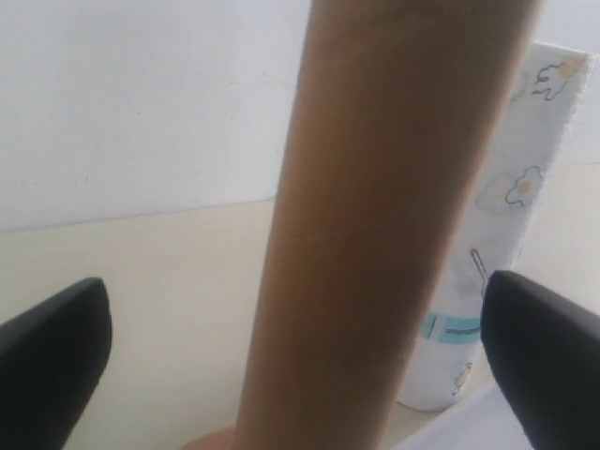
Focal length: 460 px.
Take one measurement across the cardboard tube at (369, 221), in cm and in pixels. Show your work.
Real size ≈ 4.6 cm
Opposite edges: (275, 204), (451, 237)
Size in pixels = √((451 − 275)² + (237 − 204)²) = 179 px
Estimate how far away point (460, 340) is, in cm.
30.3
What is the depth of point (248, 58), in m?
0.492
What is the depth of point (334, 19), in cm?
9.8
